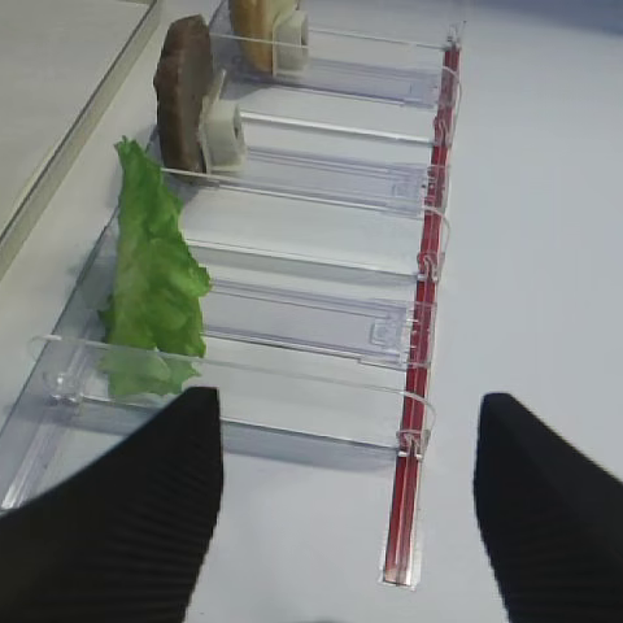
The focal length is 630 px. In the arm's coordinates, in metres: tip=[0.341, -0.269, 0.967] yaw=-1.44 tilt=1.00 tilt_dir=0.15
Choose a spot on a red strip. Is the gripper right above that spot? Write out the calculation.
Red strip: at (408, 470)
Spot straight below the gripper: (366, 593)
Error right in the image ≈ 0.019 m
Error up in the image ≈ 0.052 m
Image right, in the arm's axes = (cos(yaw), sin(yaw)) = (cos(-1.44), sin(-1.44)) = (0.130, -0.991)
Image up, in the arm's axes = (-sin(yaw), cos(yaw)) = (0.991, 0.130)
Move = error right · image right + error up · image up = 0.019 · (0.130, -0.991) + 0.052 · (0.991, 0.130) = (0.054, -0.012) m
Goal = tip + move = (0.341, -0.269) + (0.054, -0.012) = (0.395, -0.281) m
Distance to move = √(0.054² + (-0.012)²) = 0.055 m
Lined up (within 0.02 m)? 0.055 ≥ 0.02, so no
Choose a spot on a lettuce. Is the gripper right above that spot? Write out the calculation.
Lettuce: at (153, 312)
Spot straight below the gripper: (366, 593)
Error right in the image ≈ -0.091 m
Error up in the image ≈ 0.101 m
Image right, in the arm's axes = (cos(yaw), sin(yaw)) = (cos(-1.44), sin(-1.44)) = (0.130, -0.991)
Image up, in the arm's axes = (-sin(yaw), cos(yaw)) = (0.991, 0.130)
Move = error right · image right + error up · image up = -0.091 · (0.130, -0.991) + 0.101 · (0.991, 0.130) = (0.088, 0.103) m
Goal = tip + move = (0.341, -0.269) + (0.088, 0.103) = (0.429, -0.166) m
Distance to move = √(0.088² + 0.103²) = 0.135 m
Lined up (within 0.02 m)? 0.135 ≥ 0.02, so no
